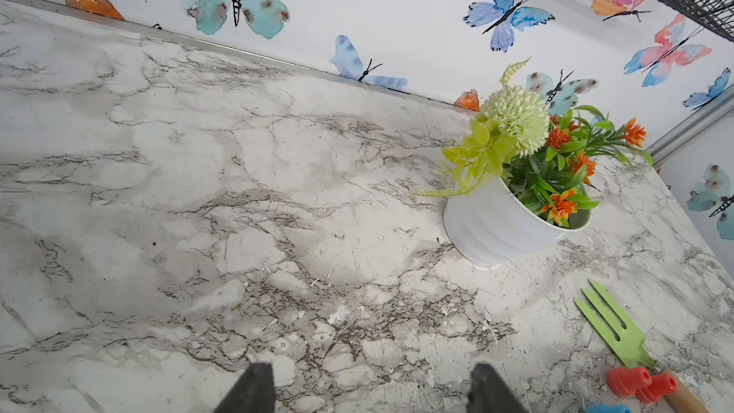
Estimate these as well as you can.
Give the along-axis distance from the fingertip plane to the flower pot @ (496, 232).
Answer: approximately 24.4 cm
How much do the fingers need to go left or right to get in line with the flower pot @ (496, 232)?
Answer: right: 13.0 cm
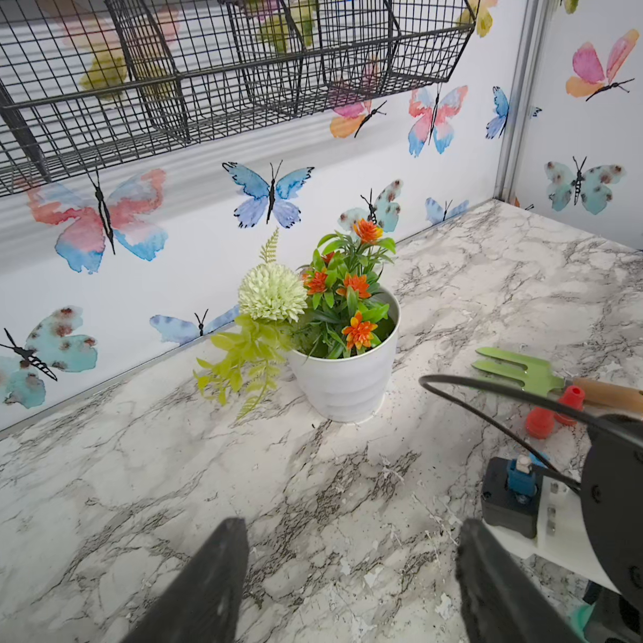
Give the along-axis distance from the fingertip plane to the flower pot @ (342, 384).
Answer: approximately 22.8 cm
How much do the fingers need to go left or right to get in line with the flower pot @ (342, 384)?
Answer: left: 0.3 cm
